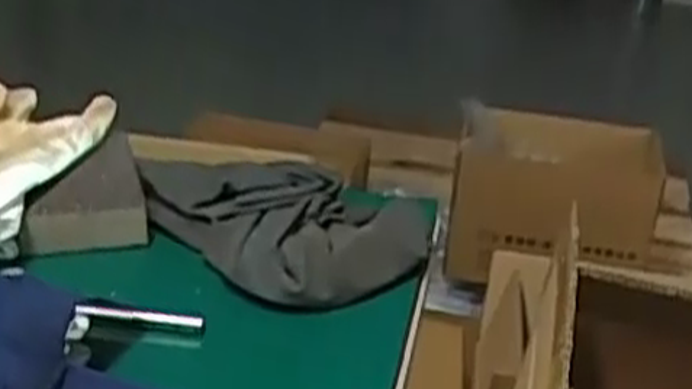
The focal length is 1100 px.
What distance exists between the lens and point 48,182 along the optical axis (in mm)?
603

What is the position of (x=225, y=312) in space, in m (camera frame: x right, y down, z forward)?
(-0.062, 0.061, 0.562)

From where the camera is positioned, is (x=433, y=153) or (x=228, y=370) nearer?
(x=228, y=370)

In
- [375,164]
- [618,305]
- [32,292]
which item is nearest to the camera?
[32,292]

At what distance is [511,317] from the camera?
1.021 metres

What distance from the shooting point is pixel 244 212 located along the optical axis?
590 mm

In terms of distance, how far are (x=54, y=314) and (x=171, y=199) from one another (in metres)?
0.150

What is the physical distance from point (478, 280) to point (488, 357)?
472mm

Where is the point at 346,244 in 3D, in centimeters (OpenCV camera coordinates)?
(0.0, 2.7, 58.4)

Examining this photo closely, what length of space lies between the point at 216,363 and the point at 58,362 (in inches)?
4.21

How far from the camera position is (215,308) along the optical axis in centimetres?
56.4

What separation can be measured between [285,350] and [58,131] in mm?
209

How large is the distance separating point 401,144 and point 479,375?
1.359 m

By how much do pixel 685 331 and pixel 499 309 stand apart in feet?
0.933

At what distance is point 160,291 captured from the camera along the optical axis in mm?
580

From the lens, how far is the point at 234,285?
0.569m

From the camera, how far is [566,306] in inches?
25.27

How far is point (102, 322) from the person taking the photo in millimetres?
539

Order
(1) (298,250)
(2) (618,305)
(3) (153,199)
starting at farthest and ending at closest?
(2) (618,305)
(3) (153,199)
(1) (298,250)

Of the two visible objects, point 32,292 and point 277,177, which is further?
point 277,177

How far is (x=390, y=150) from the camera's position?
2.373 meters

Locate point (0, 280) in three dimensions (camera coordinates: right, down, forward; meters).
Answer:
(-0.163, 0.041, 0.514)

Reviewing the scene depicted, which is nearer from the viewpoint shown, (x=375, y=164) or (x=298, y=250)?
(x=298, y=250)
